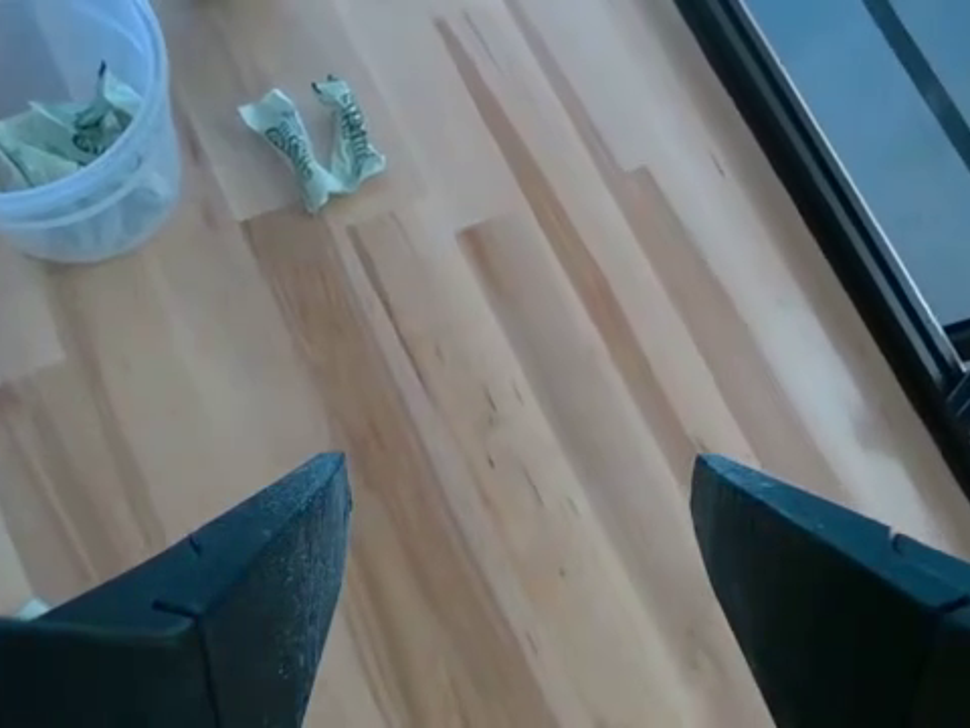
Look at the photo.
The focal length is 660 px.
left-right and up-down from the gripper axis to the thin white packet at <269, 114> - Left 10.6cm, up 5.9cm
fingers to the thin white packet at <269, 114> forward along the approach axis - 23.5cm
